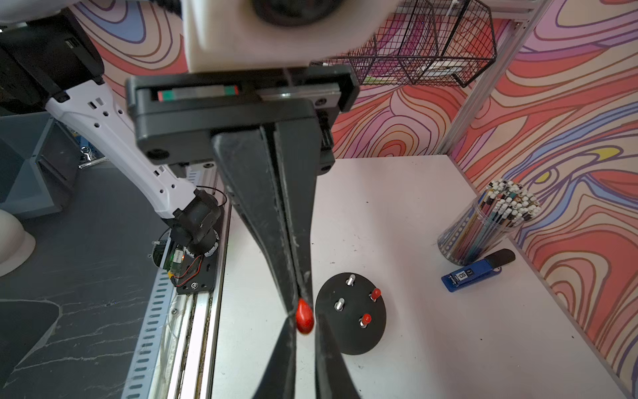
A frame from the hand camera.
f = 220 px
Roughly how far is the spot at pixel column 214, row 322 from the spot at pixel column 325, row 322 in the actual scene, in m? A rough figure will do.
0.42 metres

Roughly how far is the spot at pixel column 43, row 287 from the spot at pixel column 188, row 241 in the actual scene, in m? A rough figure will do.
0.30 metres

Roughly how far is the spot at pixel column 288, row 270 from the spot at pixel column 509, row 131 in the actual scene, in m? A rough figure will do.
0.77 metres

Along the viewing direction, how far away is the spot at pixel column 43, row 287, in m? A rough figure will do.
0.43 metres

